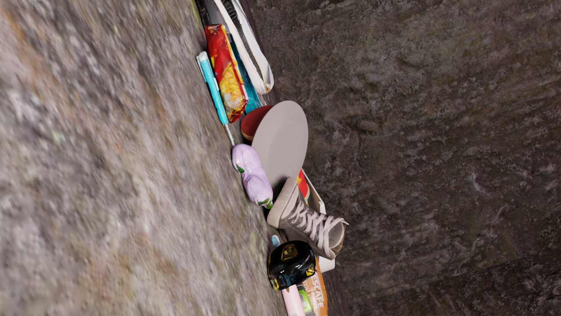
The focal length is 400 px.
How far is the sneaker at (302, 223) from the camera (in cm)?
72.9
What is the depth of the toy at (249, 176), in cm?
59.0
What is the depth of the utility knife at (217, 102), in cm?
56.9
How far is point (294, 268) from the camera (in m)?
0.569
